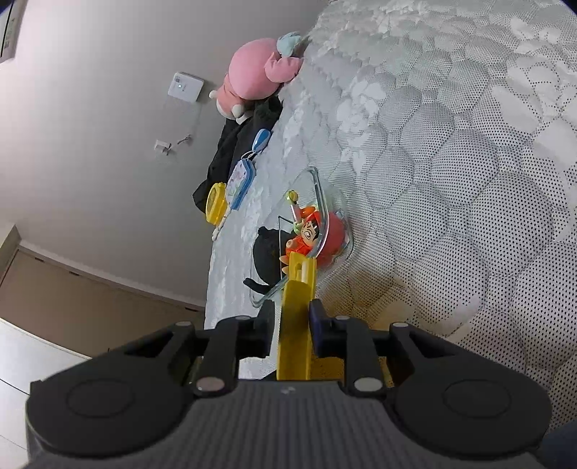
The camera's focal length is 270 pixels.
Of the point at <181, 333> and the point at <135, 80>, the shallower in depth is the point at <181, 333>.
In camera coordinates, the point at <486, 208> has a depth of 16 cm.
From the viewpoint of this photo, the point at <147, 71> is 100 cm away.
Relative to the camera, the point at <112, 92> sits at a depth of 103 cm.
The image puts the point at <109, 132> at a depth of 120 cm.
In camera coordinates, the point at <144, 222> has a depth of 173 cm.
